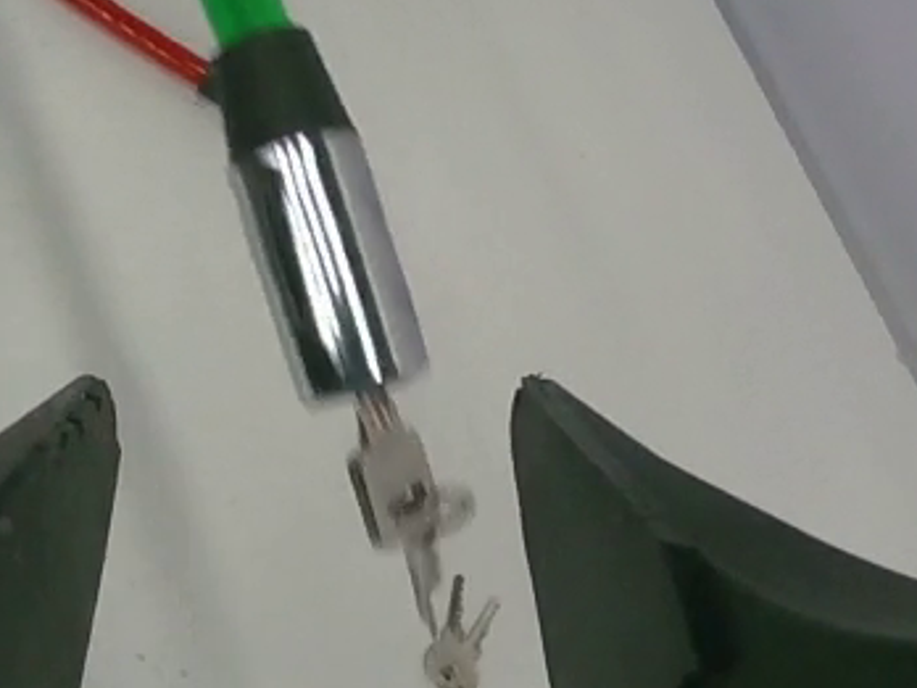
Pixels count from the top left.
> Along the approach direction, how far is the key seen at (457, 655) past the fingertips?
6.5 cm
> How far should the hand move laterally to line up with the key seen at (457, 655)?
right: 5.3 cm
